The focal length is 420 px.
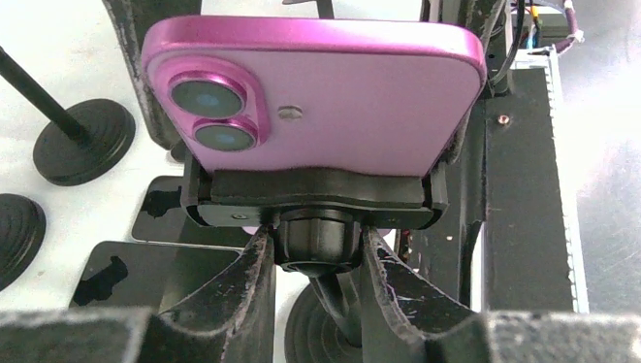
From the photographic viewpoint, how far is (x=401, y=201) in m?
0.117

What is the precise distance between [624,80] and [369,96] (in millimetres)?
412

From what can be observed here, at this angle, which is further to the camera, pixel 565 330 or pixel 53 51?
pixel 53 51

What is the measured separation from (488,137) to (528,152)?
0.119 ft

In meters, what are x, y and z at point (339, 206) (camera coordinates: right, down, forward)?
(0.006, 0.007, 0.117)

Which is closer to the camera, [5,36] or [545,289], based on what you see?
[545,289]

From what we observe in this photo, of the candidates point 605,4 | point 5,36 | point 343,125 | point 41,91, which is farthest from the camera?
point 5,36

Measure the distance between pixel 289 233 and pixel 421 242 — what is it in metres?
0.235

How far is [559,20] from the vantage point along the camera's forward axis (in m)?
0.435

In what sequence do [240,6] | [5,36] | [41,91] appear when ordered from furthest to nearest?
[5,36] > [240,6] > [41,91]

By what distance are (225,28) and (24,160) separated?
51.6 centimetres

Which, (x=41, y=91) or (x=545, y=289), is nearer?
(x=545, y=289)

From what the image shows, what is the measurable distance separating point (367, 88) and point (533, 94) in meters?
0.367

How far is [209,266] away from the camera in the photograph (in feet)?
1.167

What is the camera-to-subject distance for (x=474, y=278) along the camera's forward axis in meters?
0.313

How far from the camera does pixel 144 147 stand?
0.456m

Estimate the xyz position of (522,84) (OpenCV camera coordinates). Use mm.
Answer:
(196, -94, 398)

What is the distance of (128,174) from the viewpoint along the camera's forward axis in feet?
1.440

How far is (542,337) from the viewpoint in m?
0.032

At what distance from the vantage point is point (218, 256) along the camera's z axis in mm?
359

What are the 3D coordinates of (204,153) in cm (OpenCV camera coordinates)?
(-3.1, -0.7, 11.1)

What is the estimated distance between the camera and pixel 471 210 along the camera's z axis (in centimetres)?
34.3

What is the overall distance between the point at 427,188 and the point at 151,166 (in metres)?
0.379
